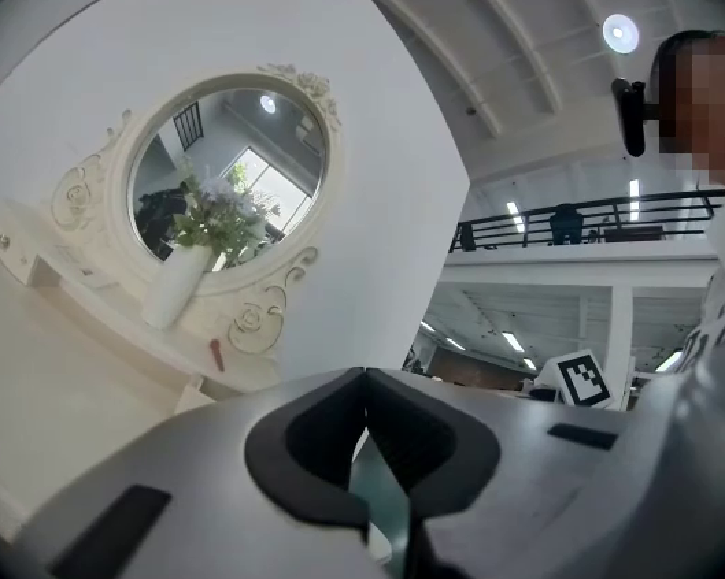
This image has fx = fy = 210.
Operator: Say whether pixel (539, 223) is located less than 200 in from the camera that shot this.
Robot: yes
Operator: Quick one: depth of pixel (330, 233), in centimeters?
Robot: around 56.0 cm
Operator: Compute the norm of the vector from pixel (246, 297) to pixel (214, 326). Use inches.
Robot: around 3.8 in
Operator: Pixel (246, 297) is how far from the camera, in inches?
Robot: around 17.0 in
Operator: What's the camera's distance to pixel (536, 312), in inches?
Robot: around 112.8 in
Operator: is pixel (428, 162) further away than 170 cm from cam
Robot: no
